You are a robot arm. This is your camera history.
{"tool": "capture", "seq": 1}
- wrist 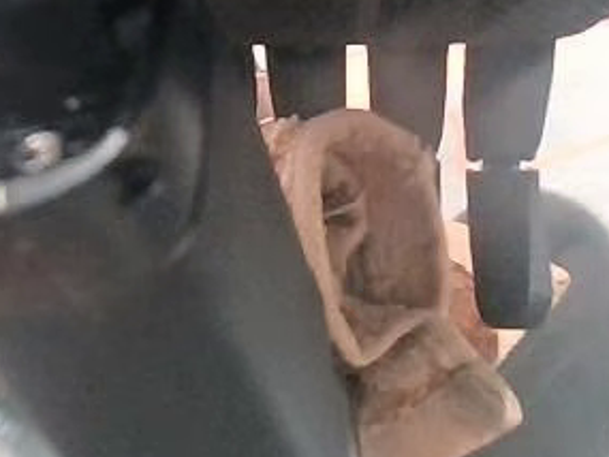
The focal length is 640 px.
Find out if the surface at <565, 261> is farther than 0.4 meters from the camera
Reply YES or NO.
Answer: NO
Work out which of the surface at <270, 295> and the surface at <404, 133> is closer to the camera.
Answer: the surface at <270, 295>
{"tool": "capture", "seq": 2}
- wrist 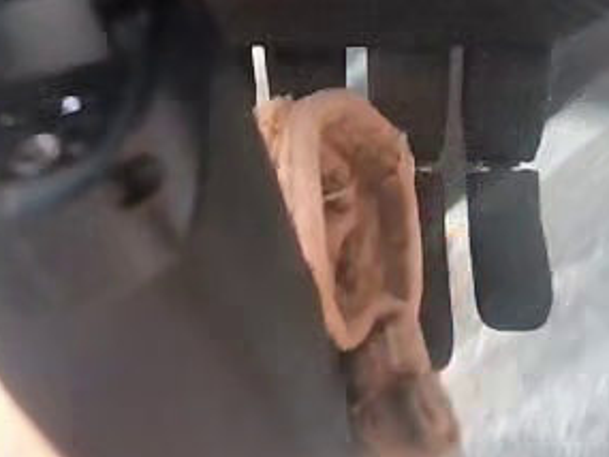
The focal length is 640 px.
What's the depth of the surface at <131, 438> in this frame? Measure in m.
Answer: approximately 0.075 meters
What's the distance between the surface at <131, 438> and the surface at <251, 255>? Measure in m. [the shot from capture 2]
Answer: approximately 0.026 meters
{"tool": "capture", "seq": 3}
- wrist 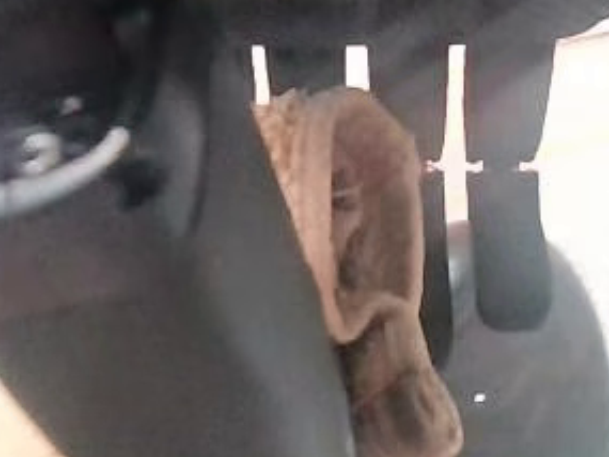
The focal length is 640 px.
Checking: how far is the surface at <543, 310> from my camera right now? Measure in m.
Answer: approximately 0.114 meters
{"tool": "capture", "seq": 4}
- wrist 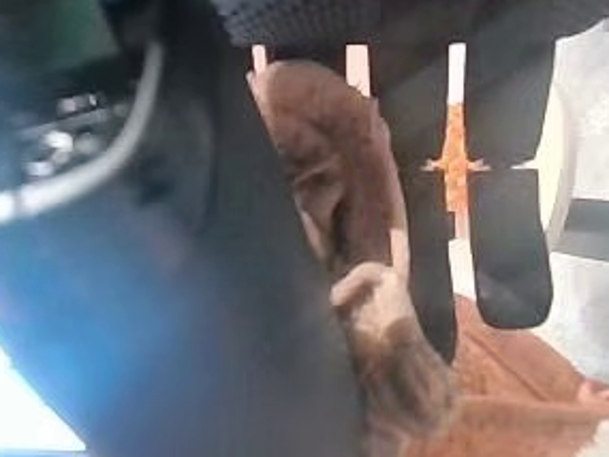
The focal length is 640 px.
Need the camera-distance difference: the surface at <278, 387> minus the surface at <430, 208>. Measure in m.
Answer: approximately -0.041 meters
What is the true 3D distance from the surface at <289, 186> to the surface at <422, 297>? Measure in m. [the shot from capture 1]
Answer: approximately 0.030 meters
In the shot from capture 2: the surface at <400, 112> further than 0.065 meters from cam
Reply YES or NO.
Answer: YES
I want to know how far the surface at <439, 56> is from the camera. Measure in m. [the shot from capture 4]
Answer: approximately 0.104 meters
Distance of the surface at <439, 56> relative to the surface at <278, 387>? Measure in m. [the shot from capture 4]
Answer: approximately 0.059 meters
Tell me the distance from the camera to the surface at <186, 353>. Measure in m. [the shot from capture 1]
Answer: approximately 0.067 meters
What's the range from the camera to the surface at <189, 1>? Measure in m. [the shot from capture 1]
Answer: approximately 0.062 meters
